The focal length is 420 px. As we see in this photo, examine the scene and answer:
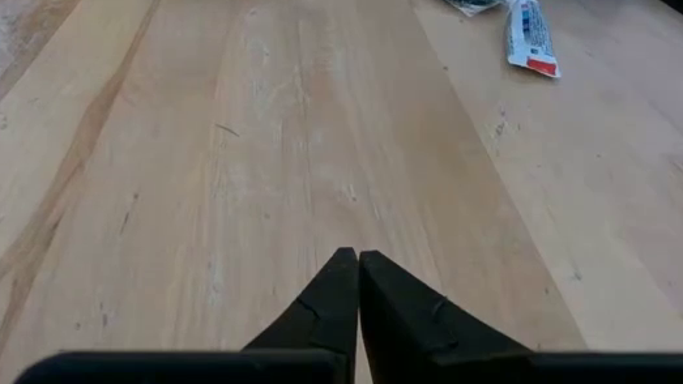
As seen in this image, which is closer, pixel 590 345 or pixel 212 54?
pixel 590 345

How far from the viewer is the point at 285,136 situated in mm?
206

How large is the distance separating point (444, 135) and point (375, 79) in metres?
0.058

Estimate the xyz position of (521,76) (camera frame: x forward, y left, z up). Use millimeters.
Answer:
(295, -121, 78)

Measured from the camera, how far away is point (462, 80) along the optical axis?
27.6 centimetres

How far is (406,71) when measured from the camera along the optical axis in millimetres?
272

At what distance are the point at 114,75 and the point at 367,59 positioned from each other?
150 millimetres

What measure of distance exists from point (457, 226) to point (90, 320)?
141mm

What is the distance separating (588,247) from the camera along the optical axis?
0.621ft

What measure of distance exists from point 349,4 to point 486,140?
16.6cm

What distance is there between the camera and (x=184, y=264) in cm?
14.6

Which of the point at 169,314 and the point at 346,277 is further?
the point at 169,314

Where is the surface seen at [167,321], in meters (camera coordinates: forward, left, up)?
(0.130, 0.054, -0.041)

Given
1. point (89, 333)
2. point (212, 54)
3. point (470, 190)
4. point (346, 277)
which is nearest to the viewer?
point (346, 277)

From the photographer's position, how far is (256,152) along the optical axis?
194 mm

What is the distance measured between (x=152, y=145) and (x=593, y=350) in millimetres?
189

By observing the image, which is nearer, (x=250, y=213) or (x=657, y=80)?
(x=250, y=213)

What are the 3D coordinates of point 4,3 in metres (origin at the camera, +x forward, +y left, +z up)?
(0.242, 0.203, 0.114)

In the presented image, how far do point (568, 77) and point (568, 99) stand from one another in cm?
3.2

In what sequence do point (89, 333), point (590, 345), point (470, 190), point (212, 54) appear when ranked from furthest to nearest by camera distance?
point (212, 54) > point (470, 190) > point (590, 345) > point (89, 333)

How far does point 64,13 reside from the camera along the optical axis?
0.808 ft

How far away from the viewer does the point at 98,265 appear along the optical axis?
5.46 inches

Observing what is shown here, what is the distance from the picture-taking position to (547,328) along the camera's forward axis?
0.154m
